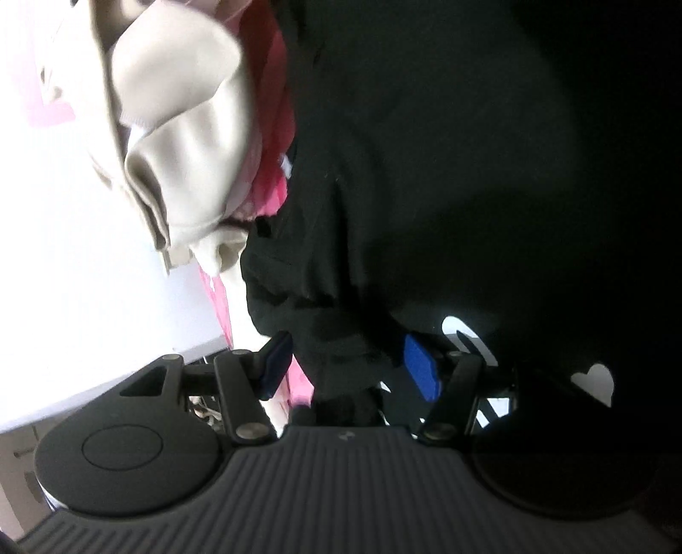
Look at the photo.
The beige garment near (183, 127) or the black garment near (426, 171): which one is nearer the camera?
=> The black garment
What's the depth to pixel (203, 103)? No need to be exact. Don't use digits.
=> Six inches
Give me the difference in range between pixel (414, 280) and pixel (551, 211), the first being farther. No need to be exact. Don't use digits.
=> Two inches
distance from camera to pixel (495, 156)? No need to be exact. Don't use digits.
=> Three inches
